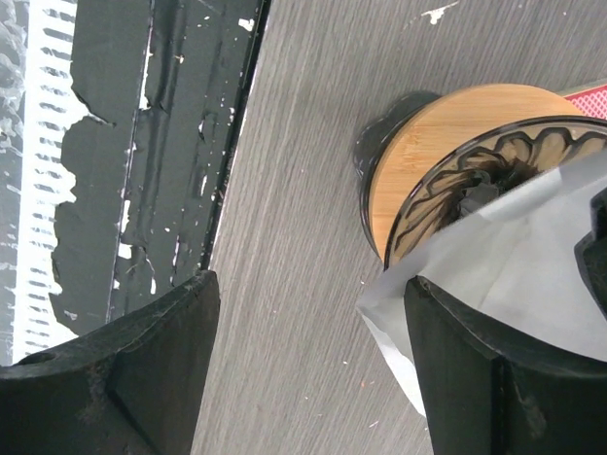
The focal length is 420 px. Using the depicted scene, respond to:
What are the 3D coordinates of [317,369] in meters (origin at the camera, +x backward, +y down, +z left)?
(-0.356, 0.121, -0.012)

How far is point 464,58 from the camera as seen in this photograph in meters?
0.269

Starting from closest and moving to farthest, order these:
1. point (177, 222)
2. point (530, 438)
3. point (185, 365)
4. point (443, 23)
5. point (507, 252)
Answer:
point (530, 438), point (185, 365), point (507, 252), point (443, 23), point (177, 222)

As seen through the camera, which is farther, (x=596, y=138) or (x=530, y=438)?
(x=596, y=138)

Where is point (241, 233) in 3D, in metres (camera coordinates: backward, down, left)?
(-0.309, 0.005, 0.045)

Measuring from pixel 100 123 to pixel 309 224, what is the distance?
0.153 metres

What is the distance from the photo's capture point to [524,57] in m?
0.269

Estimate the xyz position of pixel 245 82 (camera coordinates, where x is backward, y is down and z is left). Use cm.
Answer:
(-27.2, -9.3, 3.7)

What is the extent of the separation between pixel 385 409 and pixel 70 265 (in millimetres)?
287

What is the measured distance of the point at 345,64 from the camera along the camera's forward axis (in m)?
0.269

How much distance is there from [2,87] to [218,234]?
0.161 meters

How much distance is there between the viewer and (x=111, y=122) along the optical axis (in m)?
0.276

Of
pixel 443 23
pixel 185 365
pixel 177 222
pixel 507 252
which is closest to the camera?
pixel 185 365

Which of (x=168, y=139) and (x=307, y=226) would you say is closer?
(x=168, y=139)

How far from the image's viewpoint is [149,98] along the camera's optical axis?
0.272 meters

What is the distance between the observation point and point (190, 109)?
27.6cm

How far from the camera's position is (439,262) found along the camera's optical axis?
0.483 ft

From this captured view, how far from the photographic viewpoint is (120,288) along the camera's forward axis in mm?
321

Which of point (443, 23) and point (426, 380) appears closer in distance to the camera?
point (426, 380)

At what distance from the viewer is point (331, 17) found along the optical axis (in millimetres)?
259

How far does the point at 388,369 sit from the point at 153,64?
11.61 inches

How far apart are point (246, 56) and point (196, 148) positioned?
6.8cm

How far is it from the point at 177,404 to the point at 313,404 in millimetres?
288
